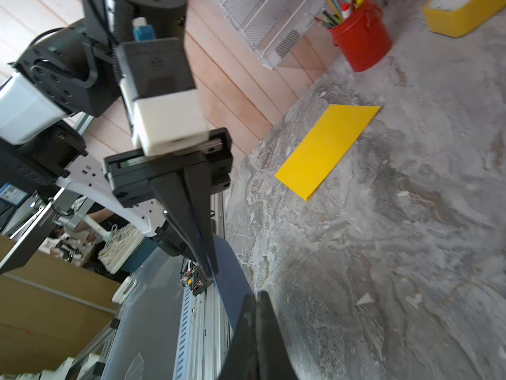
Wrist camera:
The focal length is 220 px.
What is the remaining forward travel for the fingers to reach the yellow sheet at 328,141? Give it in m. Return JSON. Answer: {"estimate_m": 0.377}
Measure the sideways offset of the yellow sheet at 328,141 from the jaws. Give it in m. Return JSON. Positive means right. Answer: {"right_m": 0.141}
